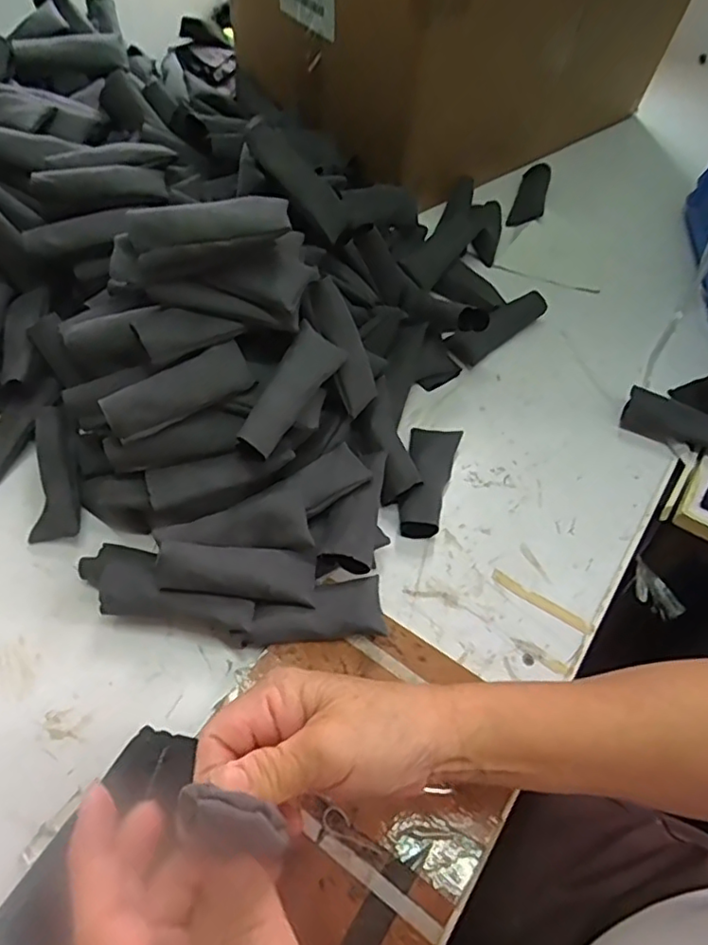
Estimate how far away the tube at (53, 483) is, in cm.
47.4
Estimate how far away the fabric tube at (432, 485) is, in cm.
49.4
